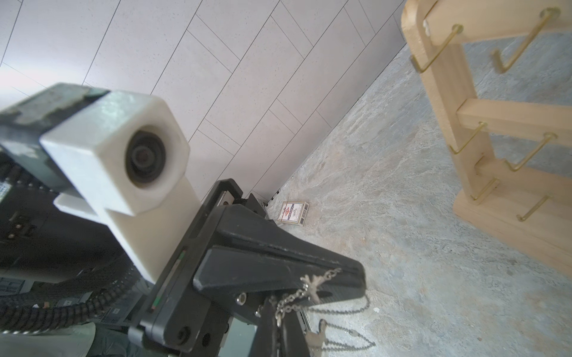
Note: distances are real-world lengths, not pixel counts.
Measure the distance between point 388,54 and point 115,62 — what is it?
0.76 metres

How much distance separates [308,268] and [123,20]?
63.6cm

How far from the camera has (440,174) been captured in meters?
0.34

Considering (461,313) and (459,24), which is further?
(461,313)

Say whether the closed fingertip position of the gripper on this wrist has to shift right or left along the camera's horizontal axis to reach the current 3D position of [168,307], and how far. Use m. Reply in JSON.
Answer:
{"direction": "left", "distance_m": 0.056}

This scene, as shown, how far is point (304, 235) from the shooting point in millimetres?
516

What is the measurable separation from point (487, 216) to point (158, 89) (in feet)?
2.32

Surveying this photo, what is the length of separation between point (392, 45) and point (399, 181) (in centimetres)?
47.0

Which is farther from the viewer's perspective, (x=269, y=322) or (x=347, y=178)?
(x=347, y=178)

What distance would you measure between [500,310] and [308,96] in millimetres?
591

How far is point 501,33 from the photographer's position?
109 mm

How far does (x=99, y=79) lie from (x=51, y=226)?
546 mm

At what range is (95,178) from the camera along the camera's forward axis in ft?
0.21

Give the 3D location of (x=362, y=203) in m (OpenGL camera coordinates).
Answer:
(0.184, -0.030, -0.434)

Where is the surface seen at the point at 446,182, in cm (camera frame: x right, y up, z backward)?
(28.2, 1.0, -33.3)

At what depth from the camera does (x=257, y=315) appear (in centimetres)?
12.9

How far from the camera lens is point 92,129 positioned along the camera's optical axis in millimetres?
62

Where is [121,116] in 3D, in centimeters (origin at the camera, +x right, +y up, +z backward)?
(-5.1, 2.2, -6.5)

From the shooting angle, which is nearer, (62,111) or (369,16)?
(62,111)

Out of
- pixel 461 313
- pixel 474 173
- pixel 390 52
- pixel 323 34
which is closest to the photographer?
pixel 474 173

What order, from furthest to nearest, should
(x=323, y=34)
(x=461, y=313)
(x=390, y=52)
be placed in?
(x=390, y=52)
(x=323, y=34)
(x=461, y=313)

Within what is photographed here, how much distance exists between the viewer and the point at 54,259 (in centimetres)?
12.6

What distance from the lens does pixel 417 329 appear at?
0.28 m

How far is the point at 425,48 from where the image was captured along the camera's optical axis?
0.473 ft

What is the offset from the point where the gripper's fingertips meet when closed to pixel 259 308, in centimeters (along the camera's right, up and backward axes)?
(-1.2, -2.0, -3.2)

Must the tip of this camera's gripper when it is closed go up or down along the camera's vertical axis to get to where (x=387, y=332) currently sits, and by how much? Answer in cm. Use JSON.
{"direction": "down", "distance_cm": 15.2}

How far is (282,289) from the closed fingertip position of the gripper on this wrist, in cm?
1.2
